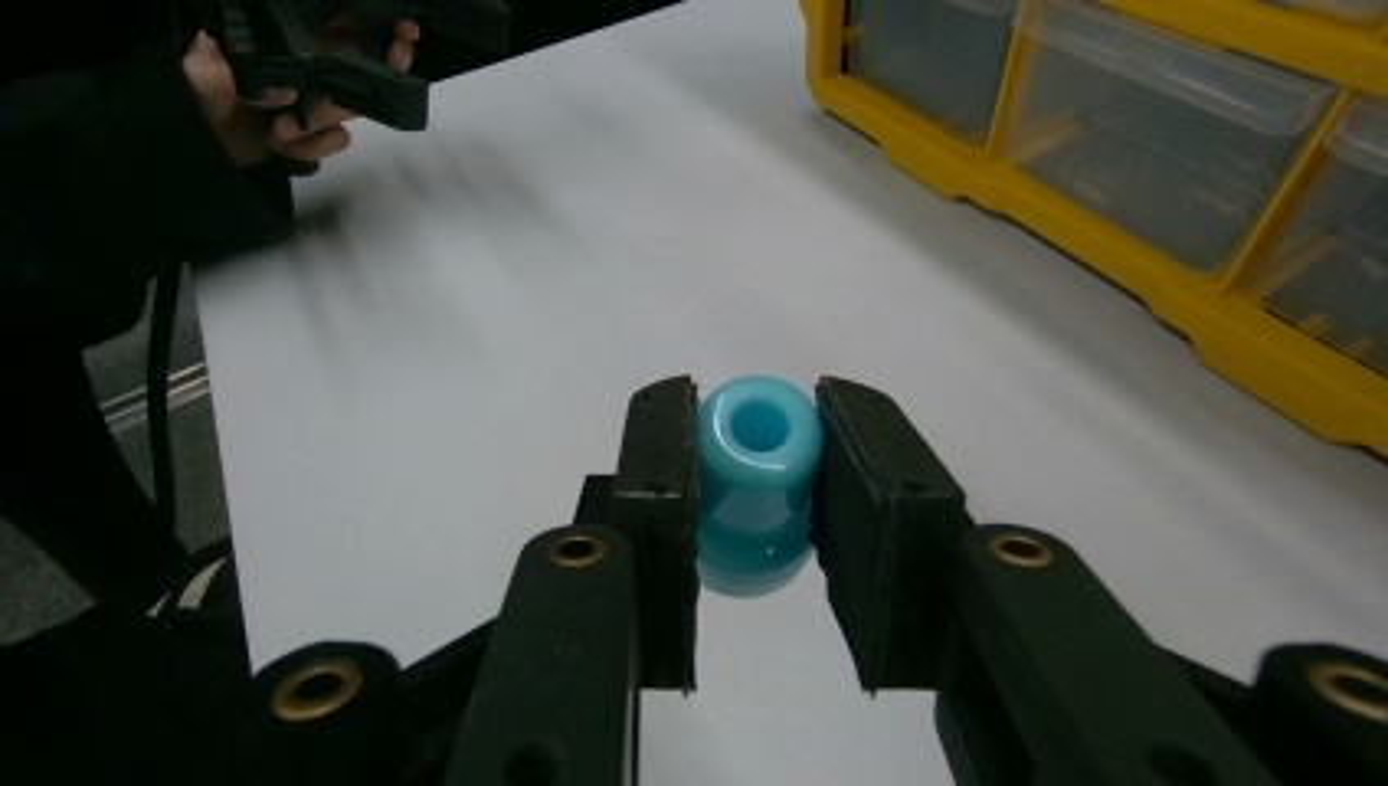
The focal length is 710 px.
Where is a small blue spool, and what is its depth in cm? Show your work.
Location: (757, 417)
Endpoints: (759, 378), (759, 594)
Size in the image = 594 - 378 = 216 px
Actual size ≈ 3.2 cm
Depth = focal length × actual size / size in the image = 710 × 3.2 / 216 = 10.5 cm
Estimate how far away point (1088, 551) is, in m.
0.235
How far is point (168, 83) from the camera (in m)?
0.320
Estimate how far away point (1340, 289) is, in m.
0.240
